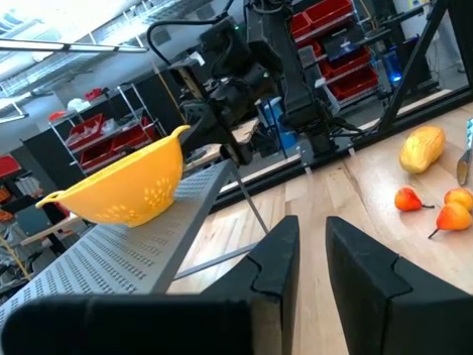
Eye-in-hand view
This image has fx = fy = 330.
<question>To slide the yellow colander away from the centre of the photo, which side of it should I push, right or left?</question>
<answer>Right.</answer>
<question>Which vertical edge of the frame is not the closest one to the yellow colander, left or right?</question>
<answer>Right.</answer>
